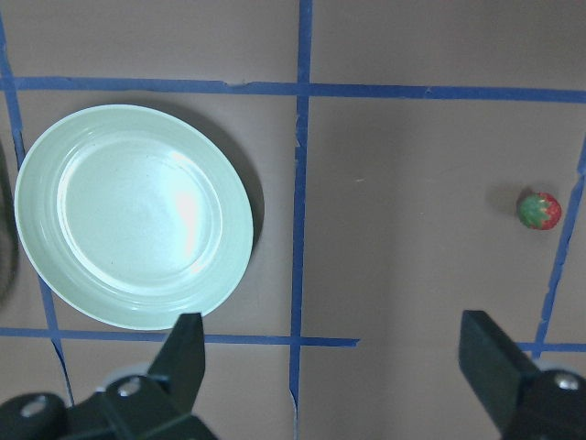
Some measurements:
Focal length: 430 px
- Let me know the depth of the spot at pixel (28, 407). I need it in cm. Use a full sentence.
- Relative to the camera, the spot at pixel (28, 407) sits at a depth of 9.1 centimeters.
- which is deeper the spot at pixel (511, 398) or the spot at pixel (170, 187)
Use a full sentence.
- Between the spot at pixel (511, 398) and the spot at pixel (170, 187), the more distant from the lens is the spot at pixel (170, 187).
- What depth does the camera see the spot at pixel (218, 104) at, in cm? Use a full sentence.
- The spot at pixel (218, 104) is at a depth of 34.4 centimeters.
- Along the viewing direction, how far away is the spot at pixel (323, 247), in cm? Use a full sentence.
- From the viewpoint of this photo, the spot at pixel (323, 247) is 38.4 centimeters away.
